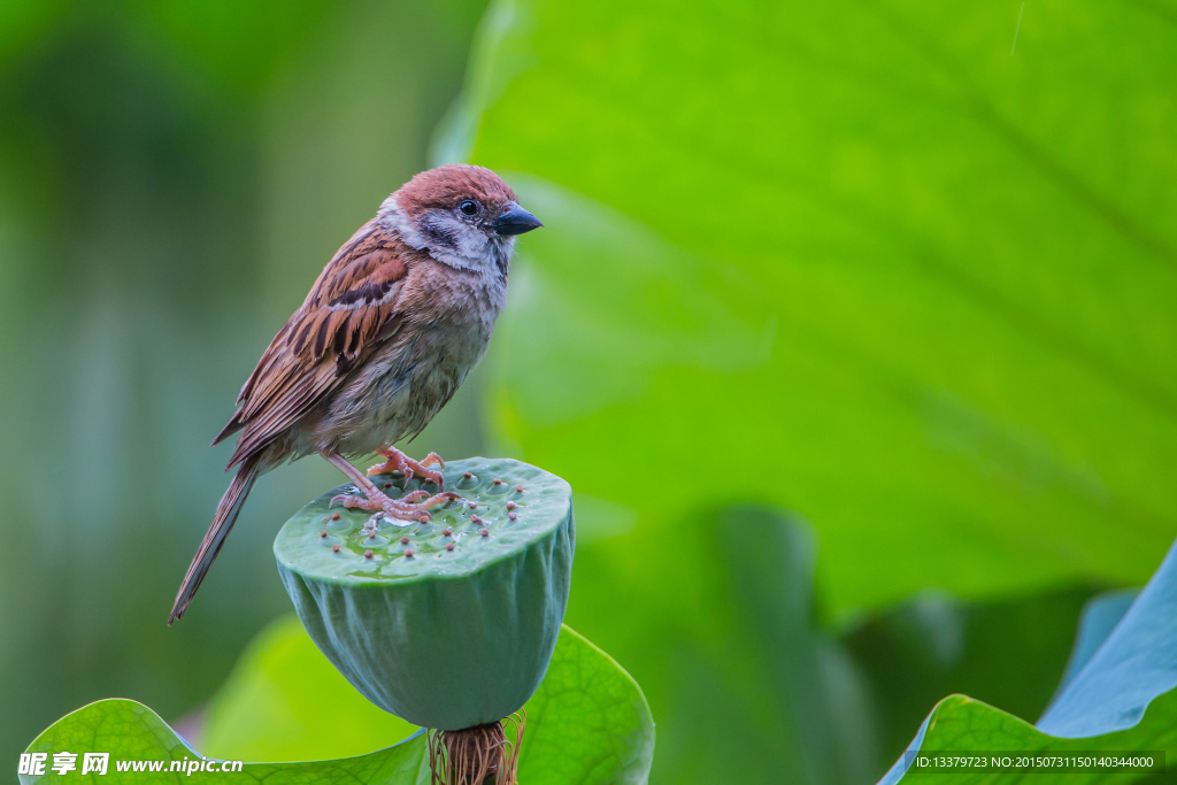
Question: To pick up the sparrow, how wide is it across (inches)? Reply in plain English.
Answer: The breadth of the sparrow is about 1.8 inches.

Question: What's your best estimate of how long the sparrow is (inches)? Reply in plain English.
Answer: The span of the sparrow along its longest direction is 5.7 inches.

